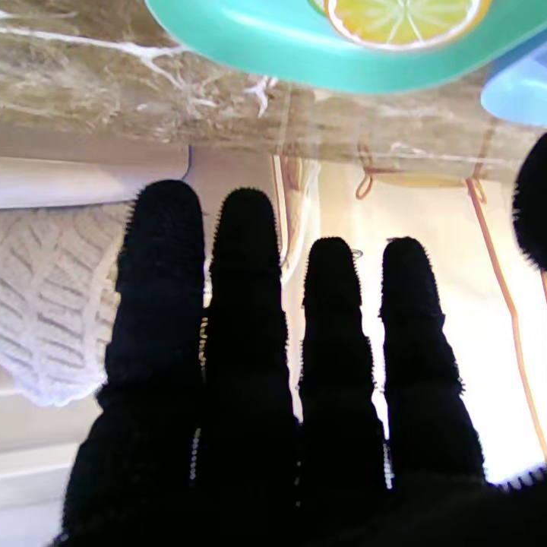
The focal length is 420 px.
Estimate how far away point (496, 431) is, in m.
0.587
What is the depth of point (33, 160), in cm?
31.4
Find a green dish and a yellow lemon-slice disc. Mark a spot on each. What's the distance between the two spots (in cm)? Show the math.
Green dish: pixel (267, 36), depth ≈ 17.5 cm
Yellow lemon-slice disc: pixel (396, 25), depth ≈ 16.3 cm
Difference in the image plane ≈ 5.2 cm
Depth difference = 17.5 - 16.3 = 1.2 cm
Straight-line distance = √(difference in the image plane² + depth difference²) = √(5.2² + 1.2²) = 5.3 cm
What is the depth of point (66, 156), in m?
0.322
